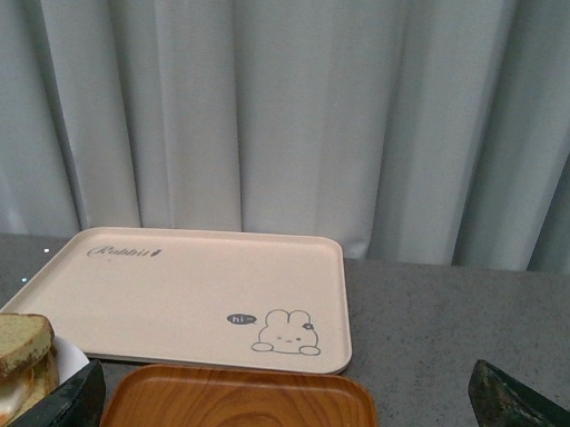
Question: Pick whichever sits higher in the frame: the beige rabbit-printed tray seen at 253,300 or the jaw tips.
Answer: The beige rabbit-printed tray seen at 253,300

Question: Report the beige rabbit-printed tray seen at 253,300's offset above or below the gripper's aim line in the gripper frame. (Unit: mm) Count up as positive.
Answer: -214

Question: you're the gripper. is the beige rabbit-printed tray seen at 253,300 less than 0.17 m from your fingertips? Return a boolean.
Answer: False

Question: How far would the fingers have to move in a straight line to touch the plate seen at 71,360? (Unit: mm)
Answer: 317

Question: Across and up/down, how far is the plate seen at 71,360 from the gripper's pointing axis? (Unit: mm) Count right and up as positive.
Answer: [-153, -183]

